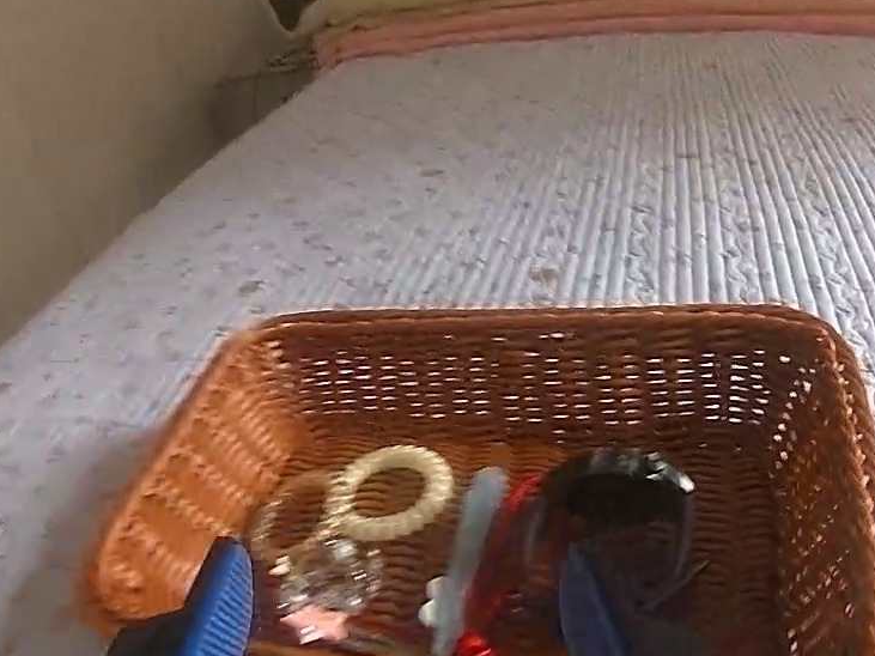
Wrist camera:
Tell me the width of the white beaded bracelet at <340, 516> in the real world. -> Looks like 5 cm.
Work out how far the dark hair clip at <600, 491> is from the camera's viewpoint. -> Somewhere near 25 cm.
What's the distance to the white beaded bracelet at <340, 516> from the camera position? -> Maybe 30 cm.
